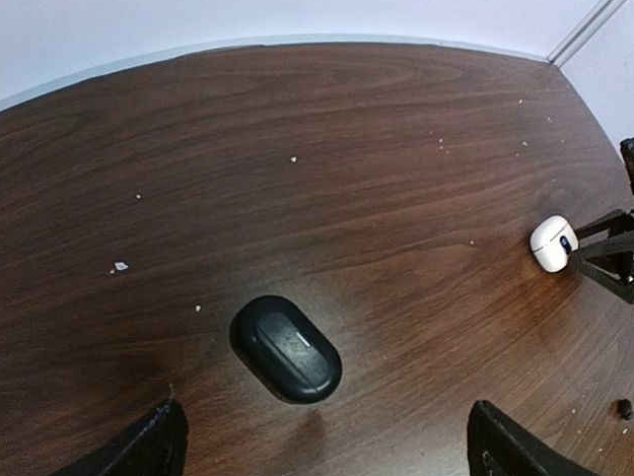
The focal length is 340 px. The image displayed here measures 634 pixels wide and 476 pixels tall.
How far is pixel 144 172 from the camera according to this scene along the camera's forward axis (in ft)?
0.690

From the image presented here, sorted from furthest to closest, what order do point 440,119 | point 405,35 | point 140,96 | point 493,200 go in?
point 405,35
point 440,119
point 493,200
point 140,96

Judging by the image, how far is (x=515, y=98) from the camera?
376 mm

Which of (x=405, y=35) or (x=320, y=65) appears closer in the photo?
(x=320, y=65)

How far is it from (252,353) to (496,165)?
0.285 meters

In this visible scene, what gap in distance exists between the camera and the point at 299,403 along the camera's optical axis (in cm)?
16.8

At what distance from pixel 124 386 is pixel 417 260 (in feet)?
0.682

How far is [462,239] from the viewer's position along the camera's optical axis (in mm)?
256

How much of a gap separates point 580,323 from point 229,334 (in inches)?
12.68

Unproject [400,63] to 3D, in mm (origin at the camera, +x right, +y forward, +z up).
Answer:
(88, 328, 188)

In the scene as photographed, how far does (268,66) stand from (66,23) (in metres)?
0.183

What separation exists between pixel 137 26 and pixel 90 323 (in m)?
0.240

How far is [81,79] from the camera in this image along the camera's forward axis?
22.6cm

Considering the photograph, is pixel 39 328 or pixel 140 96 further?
pixel 140 96

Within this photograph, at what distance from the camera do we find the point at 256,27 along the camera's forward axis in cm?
28.6

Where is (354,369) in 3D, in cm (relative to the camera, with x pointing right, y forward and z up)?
(2.3, 19.6, -8.0)

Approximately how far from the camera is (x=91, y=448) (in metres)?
0.138

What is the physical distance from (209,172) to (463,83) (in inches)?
12.03

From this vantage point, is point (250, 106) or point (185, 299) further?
point (250, 106)

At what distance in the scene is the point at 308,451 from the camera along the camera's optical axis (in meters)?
0.170

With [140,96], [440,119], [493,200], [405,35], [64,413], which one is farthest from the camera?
[405,35]

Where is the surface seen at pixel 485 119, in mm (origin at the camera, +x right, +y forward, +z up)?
(185, 332, 132)

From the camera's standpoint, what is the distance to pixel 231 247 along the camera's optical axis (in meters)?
0.207
